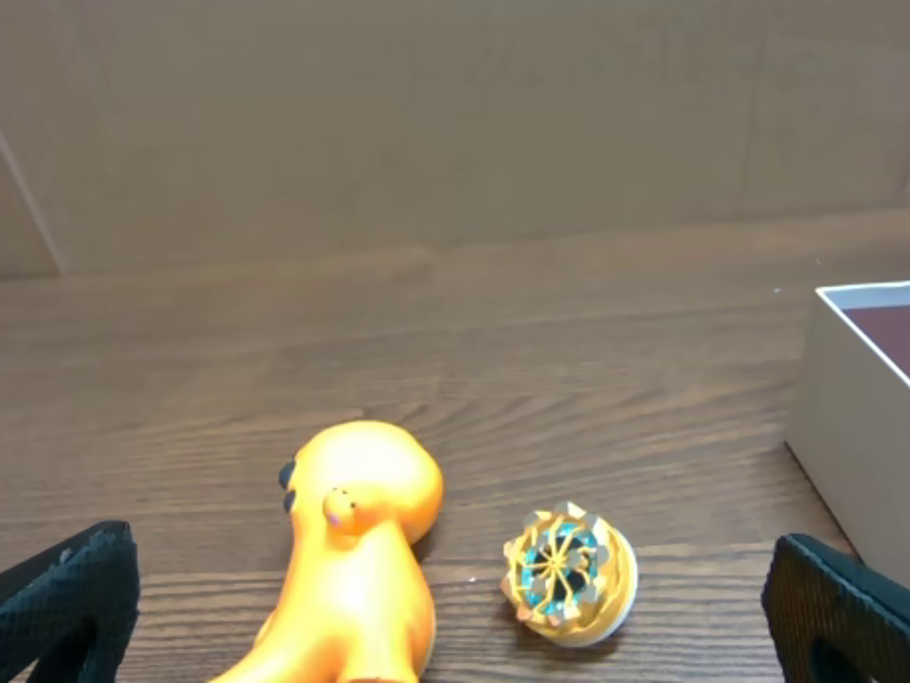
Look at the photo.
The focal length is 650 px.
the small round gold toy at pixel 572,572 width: 5.2cm.
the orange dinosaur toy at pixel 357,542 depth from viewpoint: 22.9cm.
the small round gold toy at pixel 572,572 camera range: 24.8cm.
